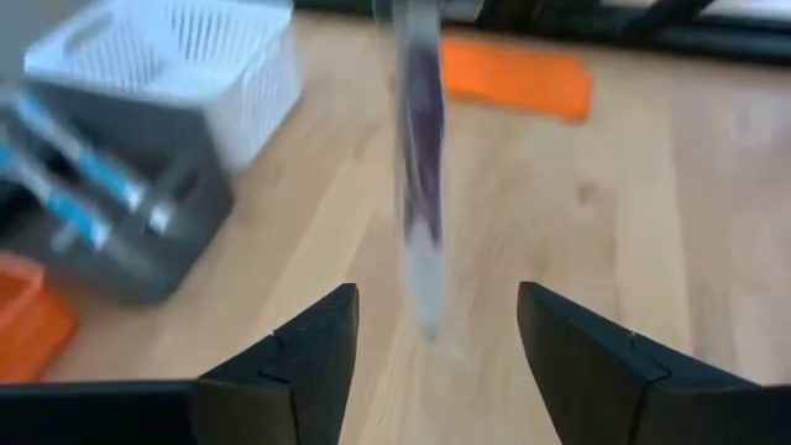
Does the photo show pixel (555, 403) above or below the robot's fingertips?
Below.
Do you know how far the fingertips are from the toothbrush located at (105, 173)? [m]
Approximately 0.316 metres.
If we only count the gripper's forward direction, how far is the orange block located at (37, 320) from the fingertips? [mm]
Approximately 113 millimetres.
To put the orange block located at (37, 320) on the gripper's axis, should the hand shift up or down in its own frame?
Down.
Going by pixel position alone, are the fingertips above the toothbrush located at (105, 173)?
No.
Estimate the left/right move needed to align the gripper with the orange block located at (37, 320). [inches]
9.2 inches to the left.
